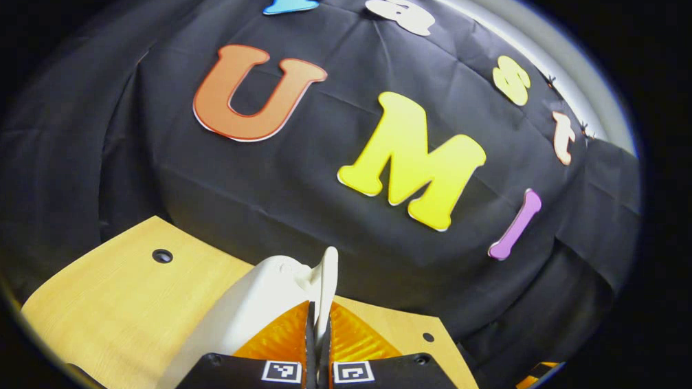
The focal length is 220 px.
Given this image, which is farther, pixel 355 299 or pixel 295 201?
pixel 355 299

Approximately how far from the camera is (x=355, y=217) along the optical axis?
20.54 inches

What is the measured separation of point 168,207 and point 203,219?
123 millimetres

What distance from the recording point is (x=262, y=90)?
434 millimetres

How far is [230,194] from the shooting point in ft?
1.54

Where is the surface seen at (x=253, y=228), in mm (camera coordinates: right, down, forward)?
(-228, 94, 499)

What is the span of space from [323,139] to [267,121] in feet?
0.45

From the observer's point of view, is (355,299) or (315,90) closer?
(315,90)

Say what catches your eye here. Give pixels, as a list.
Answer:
- lid (328, 282)
- table (119, 303)

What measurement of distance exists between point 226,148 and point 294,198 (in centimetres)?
21.5

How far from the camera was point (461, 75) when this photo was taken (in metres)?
0.48

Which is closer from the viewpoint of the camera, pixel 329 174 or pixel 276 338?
pixel 276 338

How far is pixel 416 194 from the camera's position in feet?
1.75

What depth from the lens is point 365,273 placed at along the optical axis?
1.863 ft

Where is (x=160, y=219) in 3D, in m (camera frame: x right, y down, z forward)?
(-0.536, 0.072, 0.458)

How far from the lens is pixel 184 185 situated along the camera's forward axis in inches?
17.48

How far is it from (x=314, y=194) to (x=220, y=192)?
231 mm

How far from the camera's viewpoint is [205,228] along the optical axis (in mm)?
482
